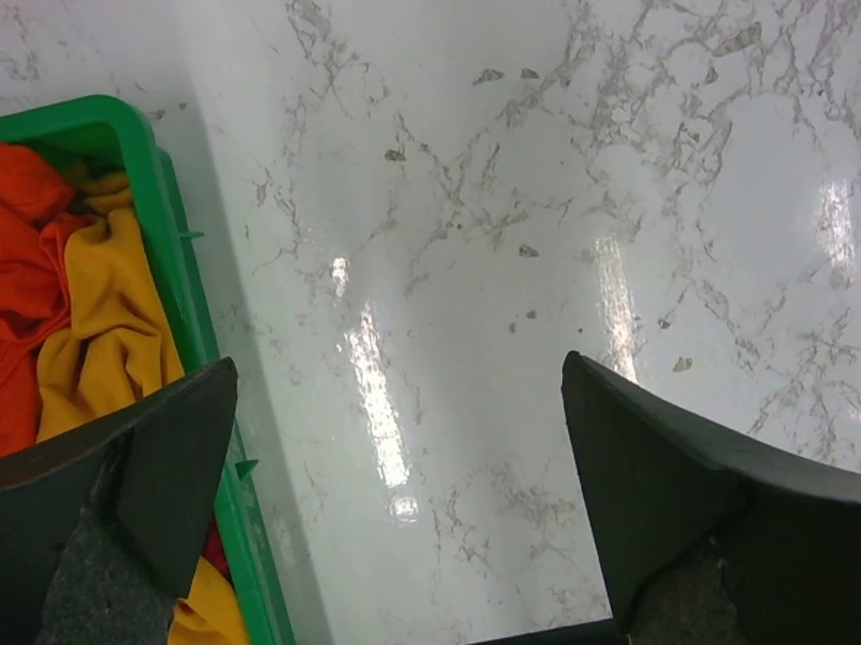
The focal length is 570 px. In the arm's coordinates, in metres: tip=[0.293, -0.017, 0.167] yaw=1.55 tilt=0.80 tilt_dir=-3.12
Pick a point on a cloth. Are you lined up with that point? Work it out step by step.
Cloth: at (2, 229)
Spot straight below the gripper: (413, 308)
Offset right in the picture ≈ -0.167 m
Offset up in the picture ≈ 0.040 m
Picture right, in the arm's axes = (cos(yaw), sin(yaw)) = (cos(1.55), sin(1.55)) = (0.021, 1.000)
Picture up, in the arm's axes = (-sin(yaw), cos(yaw)) = (-1.000, 0.021)
Move = offset right × picture right + offset up × picture up = -0.167 × (0.021, 1.000) + 0.040 × (-1.000, 0.021) = (-0.044, -0.166) m
Target = tip + move = (0.293, -0.017) + (-0.044, -0.166) = (0.249, -0.183) m
Distance to move = √((-0.044)² + (-0.166)²) = 0.172 m
Lined up (within 0.02 m)? 0.172 ≥ 0.02, so no
